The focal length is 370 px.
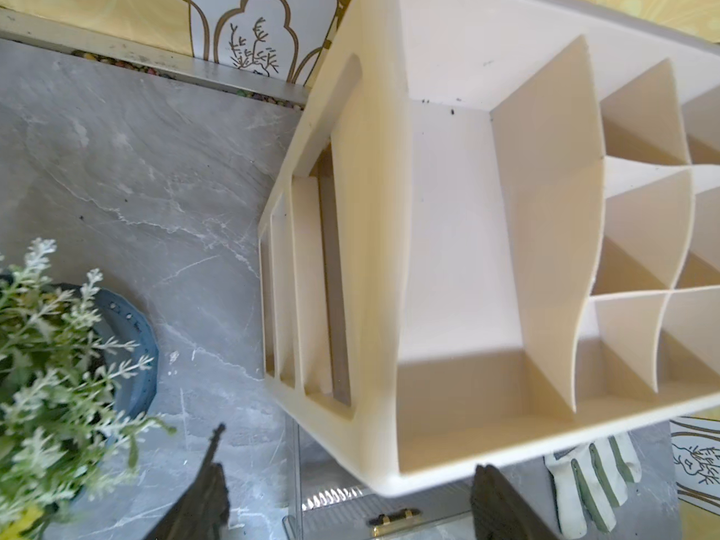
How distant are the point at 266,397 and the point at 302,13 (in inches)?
13.17

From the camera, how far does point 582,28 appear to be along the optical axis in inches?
5.74

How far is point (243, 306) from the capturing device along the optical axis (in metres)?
0.349

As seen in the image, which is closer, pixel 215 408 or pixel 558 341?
pixel 558 341

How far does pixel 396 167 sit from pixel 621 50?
4.97 inches

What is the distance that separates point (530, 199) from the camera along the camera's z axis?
17.3 centimetres

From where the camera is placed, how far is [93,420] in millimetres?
165

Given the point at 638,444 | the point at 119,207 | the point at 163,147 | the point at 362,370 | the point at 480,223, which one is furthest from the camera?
the point at 638,444

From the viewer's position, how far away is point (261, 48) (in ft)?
1.236

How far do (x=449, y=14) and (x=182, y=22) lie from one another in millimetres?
321

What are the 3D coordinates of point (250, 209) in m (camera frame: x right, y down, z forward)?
(-0.110, -0.057, 0.366)

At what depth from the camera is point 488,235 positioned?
0.596 feet

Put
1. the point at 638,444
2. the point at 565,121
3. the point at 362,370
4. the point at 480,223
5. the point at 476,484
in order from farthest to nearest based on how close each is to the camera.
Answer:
1. the point at 638,444
2. the point at 480,223
3. the point at 565,121
4. the point at 362,370
5. the point at 476,484

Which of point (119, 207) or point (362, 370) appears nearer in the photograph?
point (362, 370)

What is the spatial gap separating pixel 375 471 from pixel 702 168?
187mm

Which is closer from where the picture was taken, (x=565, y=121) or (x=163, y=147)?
(x=565, y=121)

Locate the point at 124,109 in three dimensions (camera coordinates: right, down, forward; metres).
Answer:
(-0.220, -0.139, 0.335)

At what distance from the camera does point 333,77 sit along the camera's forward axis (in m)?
0.137

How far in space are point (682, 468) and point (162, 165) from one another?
83.0 cm

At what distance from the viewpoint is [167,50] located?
1.223ft

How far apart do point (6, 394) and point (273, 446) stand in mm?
226

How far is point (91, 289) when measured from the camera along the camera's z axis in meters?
0.192

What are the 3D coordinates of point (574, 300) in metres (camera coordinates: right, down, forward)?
(0.086, 0.012, 0.153)
